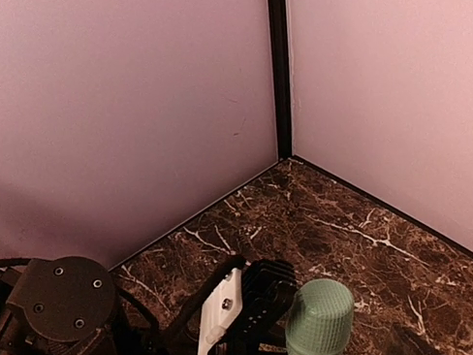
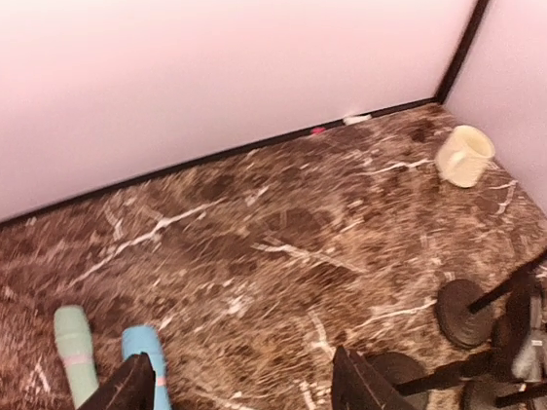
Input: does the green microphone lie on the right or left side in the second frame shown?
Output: left
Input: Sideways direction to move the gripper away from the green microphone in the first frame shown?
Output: left
